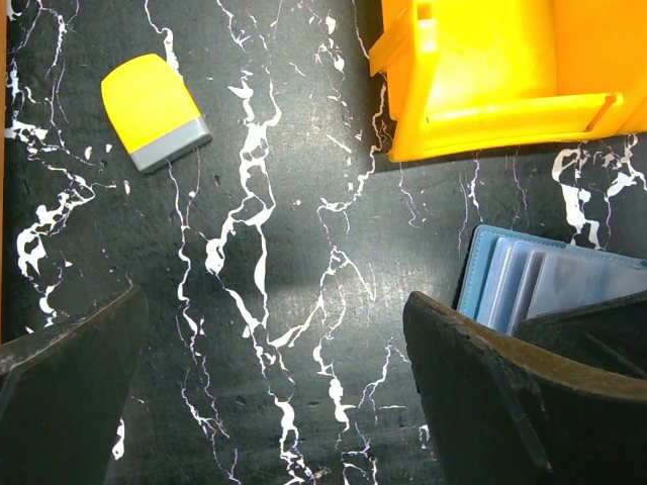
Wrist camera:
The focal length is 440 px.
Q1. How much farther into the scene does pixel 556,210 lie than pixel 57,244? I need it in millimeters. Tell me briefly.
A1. The range offset of pixel 556,210 beyond pixel 57,244 is 43 millimeters.

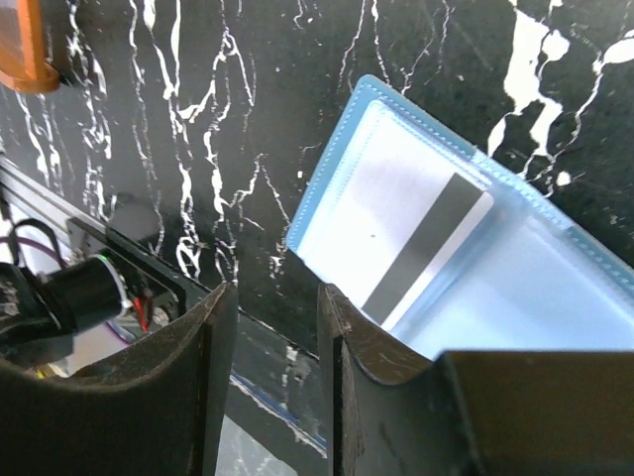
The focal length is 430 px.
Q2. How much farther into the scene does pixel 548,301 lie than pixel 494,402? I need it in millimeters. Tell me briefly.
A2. The range offset of pixel 548,301 beyond pixel 494,402 is 125 millimeters.

